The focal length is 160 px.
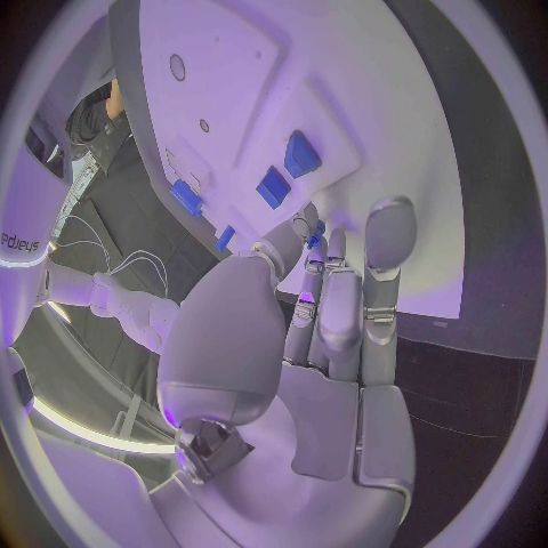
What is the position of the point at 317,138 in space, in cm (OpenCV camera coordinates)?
(2.4, -6.4, 7.6)

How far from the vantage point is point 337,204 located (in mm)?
111

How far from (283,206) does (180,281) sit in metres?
1.20

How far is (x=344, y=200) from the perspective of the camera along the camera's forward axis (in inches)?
4.10

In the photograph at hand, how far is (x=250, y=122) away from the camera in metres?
0.09

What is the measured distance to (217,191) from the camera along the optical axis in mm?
207

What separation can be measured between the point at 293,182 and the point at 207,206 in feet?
0.76

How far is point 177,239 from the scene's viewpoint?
1.06 meters

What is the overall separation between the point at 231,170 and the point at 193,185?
91 millimetres

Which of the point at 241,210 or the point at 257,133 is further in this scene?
the point at 241,210

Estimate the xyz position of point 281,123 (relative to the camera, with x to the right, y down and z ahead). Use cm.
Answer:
(0.3, -7.6, 8.0)

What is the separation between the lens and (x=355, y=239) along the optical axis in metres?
0.12

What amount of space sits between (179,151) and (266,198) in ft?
0.49

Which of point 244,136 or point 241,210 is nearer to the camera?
point 244,136

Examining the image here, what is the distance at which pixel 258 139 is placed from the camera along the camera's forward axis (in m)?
0.10

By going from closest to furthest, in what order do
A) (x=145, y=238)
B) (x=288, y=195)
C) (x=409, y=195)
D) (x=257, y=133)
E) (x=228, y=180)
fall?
(x=409, y=195) → (x=257, y=133) → (x=288, y=195) → (x=228, y=180) → (x=145, y=238)

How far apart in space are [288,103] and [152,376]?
1.53 m

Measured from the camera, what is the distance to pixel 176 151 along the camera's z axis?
15.3 cm

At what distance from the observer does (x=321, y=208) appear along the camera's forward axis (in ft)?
0.41

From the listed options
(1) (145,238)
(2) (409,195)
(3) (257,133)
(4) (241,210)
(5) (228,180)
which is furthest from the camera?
(1) (145,238)

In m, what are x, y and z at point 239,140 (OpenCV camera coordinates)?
(-0.031, -0.090, 0.109)

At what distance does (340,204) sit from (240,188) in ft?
0.38

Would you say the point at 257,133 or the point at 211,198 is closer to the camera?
the point at 257,133
